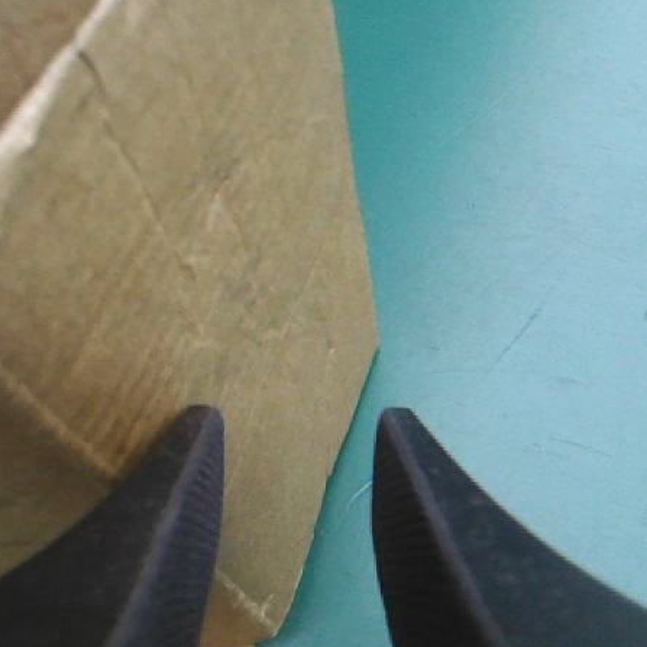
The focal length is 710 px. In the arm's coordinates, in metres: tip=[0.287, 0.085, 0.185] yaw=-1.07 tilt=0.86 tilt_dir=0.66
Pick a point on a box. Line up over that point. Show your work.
Box: at (119, 246)
Spot straight below the gripper: (355, 548)
Gap right in the image ≈ -0.016 m
Gap up in the image ≈ 0.017 m
Image right, in the arm's axes = (cos(yaw), sin(yaw)) = (cos(-1.07), sin(-1.07)) = (0.480, -0.877)
Image up, in the arm's axes = (-sin(yaw), cos(yaw)) = (0.877, 0.480)
Move = gap right * image right + gap up * image up = -0.016 * (0.480, -0.877) + 0.017 * (0.877, 0.480) = (0.007, 0.022) m
Goal = tip + move = (0.287, 0.085) + (0.007, 0.022) = (0.294, 0.107) m
Length of the move = sqrt(0.007^2 + 0.022^2) = 0.023 m
Already lined up (within 0.02 m)? 0.023 >= 0.02, so no
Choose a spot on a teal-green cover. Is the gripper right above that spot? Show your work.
Teal-green cover: at (552, 174)
Spot straight below the gripper: (355, 548)
Gap right in the image ≈ 0.081 m
Gap up in the image ≈ 0.139 m
Image right, in the arm's axes = (cos(yaw), sin(yaw)) = (cos(-1.07), sin(-1.07)) = (0.480, -0.877)
Image up, in the arm's axes = (-sin(yaw), cos(yaw)) = (0.877, 0.480)
Move = gap right * image right + gap up * image up = 0.081 * (0.480, -0.877) + 0.139 * (0.877, 0.480) = (0.161, -0.004) m
Goal = tip + move = (0.287, 0.085) + (0.161, -0.004) = (0.448, 0.081) m
Length of the move = sqrt(0.161^2 + (-0.004)^2) = 0.161 m
Lined up (within 0.02 m)? 0.161 >= 0.02, so no
